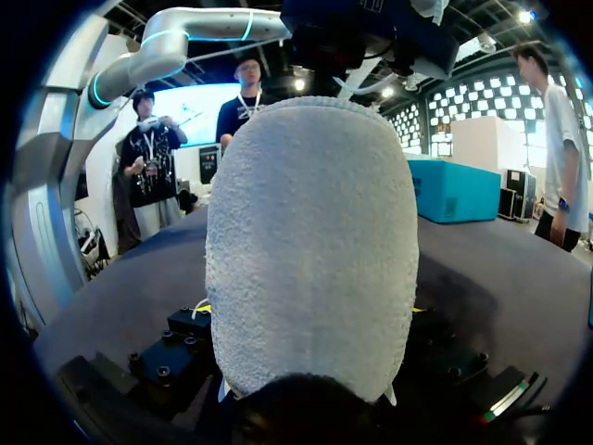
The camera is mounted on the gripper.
(1) From the camera's viewpoint, is the spot at pixel column 473, row 179 closer in than the spot at pixel column 431, row 109? Write 1 for yes and 0 for no.
Solution: 1
(2) Compute the depth difference, the spot at pixel column 167, row 244 minus the spot at pixel column 410, row 233.
Solution: From the viewpoint, the spot at pixel column 167, row 244 is farther than the spot at pixel column 410, row 233 by approximately 0.233 m.
(3) Tell me if the spot at pixel column 331, row 150 is beyond 0.02 m from the camera. Write 1 for yes and 0 for no.
Solution: 1
(4) How far away from the viewer does the spot at pixel column 200, row 222 sit?
Solution: The spot at pixel column 200, row 222 has a depth from the camera of 0.432 m.
(5) Can you tell if the spot at pixel column 310, row 243 is more than 0.021 m away from the camera? Write 1 for yes and 0 for no.
Solution: 1
